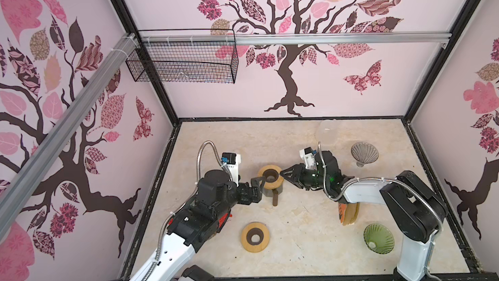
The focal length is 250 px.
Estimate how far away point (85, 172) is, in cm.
70.5
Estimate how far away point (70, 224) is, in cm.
65.1
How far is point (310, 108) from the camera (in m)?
1.24
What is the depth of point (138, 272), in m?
0.45
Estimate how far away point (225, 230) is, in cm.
88.5
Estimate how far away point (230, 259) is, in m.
0.83
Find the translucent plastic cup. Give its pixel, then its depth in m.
(328, 131), 1.153 m
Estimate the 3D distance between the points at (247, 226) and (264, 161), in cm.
30.1
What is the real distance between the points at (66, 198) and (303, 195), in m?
0.73
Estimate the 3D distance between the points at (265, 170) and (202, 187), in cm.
39.3
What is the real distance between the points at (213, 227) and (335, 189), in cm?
36.6
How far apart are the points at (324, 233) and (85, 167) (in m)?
0.78
